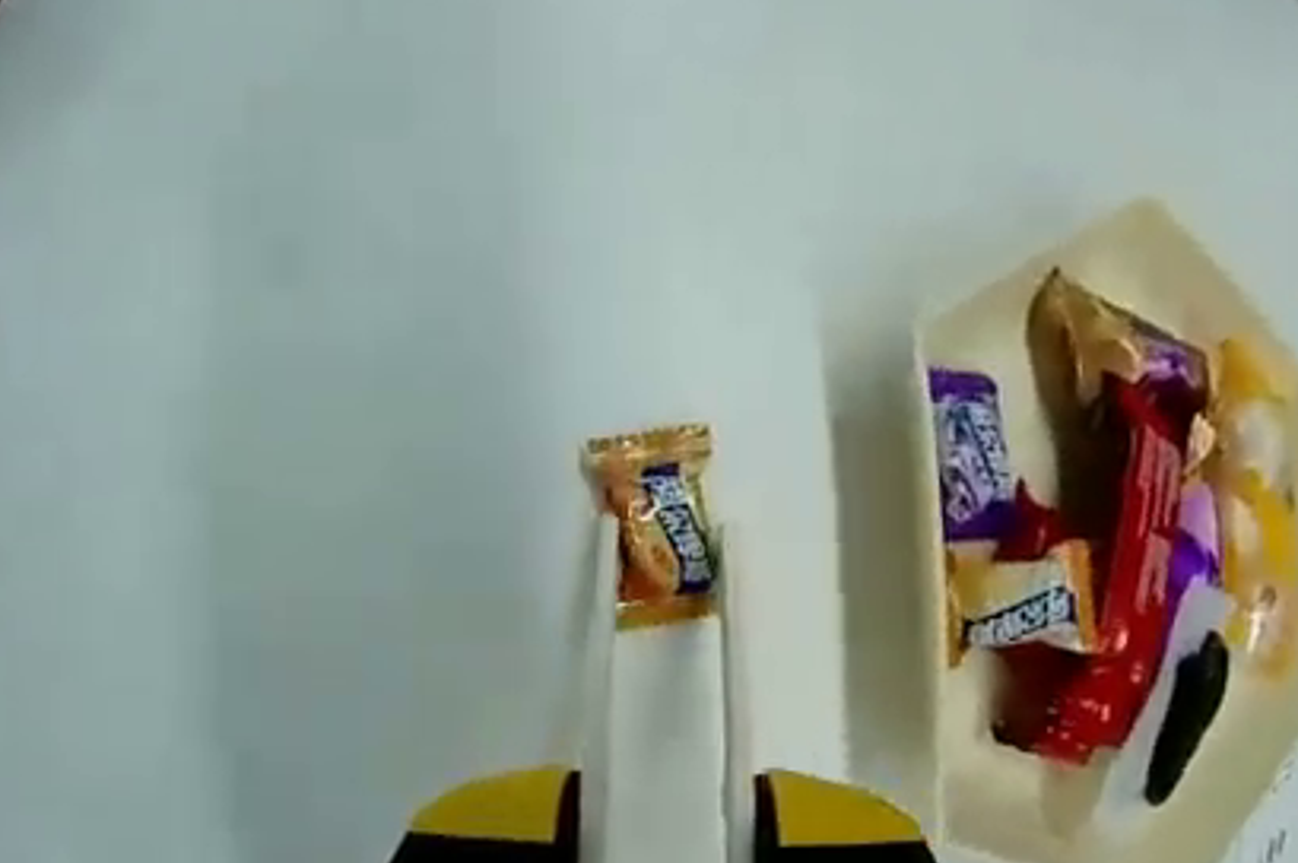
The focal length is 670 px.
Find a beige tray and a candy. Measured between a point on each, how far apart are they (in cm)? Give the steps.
Beige tray: at (1020, 807), depth ≈ 15.0 cm
Candy: at (649, 474), depth ≈ 15.2 cm
Gap across the image ≈ 13.8 cm
Depth gap = 15.2 - 15.0 = 0.2 cm
Straight-line distance = sqrt(gap across the image^2 + depth gap^2) = sqrt(13.8^2 + 0.2^2) = 13.8 cm
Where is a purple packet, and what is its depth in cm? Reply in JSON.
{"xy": [972, 455], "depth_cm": 15.2}
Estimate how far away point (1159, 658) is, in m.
0.132
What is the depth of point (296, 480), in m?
0.146
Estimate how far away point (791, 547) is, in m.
0.160
